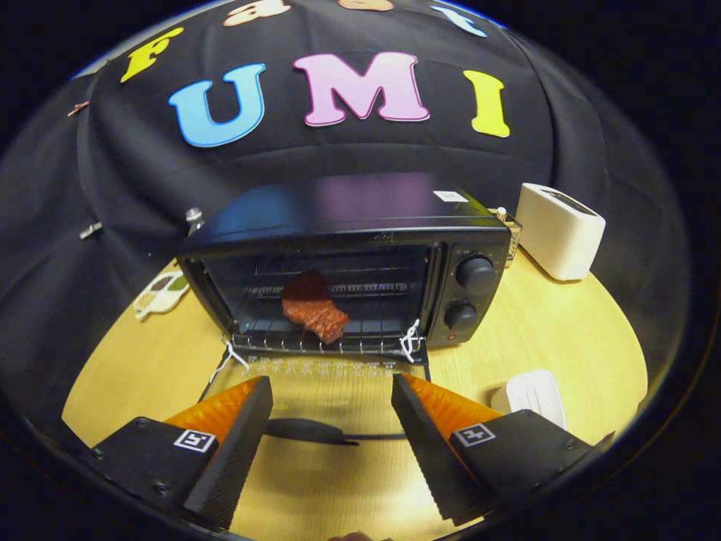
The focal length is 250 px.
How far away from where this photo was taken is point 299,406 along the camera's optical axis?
0.220 metres

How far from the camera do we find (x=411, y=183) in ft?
0.952

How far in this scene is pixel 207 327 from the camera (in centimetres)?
33.6

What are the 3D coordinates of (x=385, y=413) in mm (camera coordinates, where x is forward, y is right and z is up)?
(210, 31, -165)

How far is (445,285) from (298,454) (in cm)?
23.8

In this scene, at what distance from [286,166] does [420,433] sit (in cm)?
72.0

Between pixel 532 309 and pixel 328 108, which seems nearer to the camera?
pixel 532 309

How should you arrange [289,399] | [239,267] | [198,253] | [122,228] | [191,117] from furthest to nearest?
[122,228] → [191,117] → [239,267] → [289,399] → [198,253]

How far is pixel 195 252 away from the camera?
0.193 metres

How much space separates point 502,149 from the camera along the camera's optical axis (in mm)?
605

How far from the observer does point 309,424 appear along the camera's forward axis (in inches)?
7.90

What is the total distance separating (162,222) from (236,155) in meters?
0.370

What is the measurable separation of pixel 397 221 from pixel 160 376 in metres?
0.400

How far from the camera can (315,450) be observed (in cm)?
17.4

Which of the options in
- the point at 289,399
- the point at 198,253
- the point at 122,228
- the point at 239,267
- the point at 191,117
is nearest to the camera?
the point at 198,253

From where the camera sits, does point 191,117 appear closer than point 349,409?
No

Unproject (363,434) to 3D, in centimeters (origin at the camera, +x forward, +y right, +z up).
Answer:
(18.9, 0.9, -18.2)

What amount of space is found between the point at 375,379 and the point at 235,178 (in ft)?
2.277

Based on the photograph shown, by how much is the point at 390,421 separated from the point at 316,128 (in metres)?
0.731

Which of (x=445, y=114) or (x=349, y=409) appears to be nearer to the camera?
(x=349, y=409)

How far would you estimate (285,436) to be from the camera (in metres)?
0.186

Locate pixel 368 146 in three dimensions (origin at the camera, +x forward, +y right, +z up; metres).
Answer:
(0.603, 0.033, 0.395)

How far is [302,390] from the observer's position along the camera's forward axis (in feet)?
0.785
